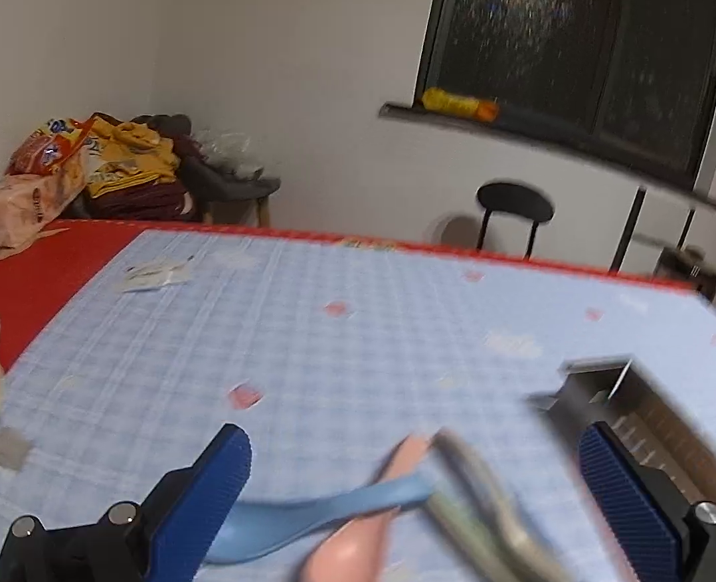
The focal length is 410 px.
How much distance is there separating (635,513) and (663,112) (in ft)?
6.332

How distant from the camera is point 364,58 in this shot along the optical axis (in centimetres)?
112.8

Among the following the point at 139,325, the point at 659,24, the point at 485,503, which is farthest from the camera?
the point at 659,24

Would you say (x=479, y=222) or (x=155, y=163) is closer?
(x=155, y=163)

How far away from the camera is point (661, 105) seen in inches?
49.93

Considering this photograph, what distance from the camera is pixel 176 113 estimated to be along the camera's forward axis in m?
1.151

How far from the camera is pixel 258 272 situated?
0.495 meters

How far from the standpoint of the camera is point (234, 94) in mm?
1148

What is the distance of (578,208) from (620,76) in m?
0.610

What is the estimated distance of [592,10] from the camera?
1100 millimetres

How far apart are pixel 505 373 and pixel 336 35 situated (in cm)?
115.2

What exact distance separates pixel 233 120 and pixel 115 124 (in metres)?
0.429

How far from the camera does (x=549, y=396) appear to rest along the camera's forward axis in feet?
1.116

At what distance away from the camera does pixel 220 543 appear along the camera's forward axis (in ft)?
0.592

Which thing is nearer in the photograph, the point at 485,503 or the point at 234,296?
the point at 485,503

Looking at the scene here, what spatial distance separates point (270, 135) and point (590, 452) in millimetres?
1292

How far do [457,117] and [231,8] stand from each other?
0.819 metres

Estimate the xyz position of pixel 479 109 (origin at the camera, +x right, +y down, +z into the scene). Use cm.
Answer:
(37.1, -58.9, 118.1)

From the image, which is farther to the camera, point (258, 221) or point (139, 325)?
point (258, 221)

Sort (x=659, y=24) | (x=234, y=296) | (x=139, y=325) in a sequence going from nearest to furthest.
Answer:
(x=139, y=325) < (x=234, y=296) < (x=659, y=24)

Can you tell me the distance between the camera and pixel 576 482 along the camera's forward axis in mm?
249

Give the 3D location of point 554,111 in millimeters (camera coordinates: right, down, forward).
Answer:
(711, -688, 1303)

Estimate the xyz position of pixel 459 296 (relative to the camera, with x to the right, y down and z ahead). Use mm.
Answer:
(126, 6, 499)
